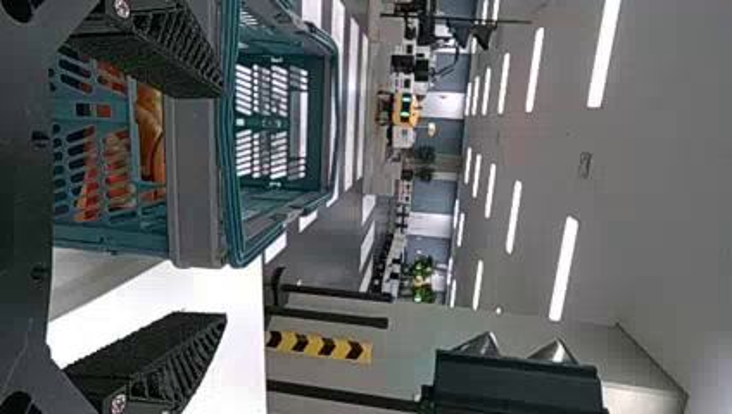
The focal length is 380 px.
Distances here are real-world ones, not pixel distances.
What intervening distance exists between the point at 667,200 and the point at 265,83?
9.797 feet

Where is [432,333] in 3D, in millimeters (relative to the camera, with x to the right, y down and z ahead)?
(488, 949, 2756)

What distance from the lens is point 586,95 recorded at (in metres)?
3.98

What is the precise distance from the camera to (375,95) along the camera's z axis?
6894mm

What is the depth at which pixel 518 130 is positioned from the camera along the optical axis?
6622 millimetres

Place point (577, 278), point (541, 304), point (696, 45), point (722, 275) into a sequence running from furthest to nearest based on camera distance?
point (541, 304) > point (577, 278) > point (696, 45) > point (722, 275)

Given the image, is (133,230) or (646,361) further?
(646,361)

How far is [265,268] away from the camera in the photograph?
2.64 metres

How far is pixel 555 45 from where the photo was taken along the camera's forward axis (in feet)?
16.75

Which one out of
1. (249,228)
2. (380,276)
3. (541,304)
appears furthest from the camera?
(380,276)

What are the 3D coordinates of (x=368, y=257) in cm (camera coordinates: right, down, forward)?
(5.2, 112.9, 804.6)

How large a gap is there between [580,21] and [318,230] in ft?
12.65

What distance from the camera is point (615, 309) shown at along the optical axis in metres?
3.03

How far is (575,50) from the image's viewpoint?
4373 millimetres

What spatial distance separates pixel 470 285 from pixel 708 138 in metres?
7.79

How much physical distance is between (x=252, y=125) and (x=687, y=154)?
2912 mm

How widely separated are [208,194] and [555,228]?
4.88 m

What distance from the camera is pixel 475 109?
1023.5 cm

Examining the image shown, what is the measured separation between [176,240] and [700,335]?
2902 millimetres

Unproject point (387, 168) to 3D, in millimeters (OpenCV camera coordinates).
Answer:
(461, -801, 8084)

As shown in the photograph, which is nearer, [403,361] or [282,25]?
[282,25]

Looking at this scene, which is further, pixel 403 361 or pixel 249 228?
pixel 403 361

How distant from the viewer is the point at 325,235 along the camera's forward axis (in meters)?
4.31
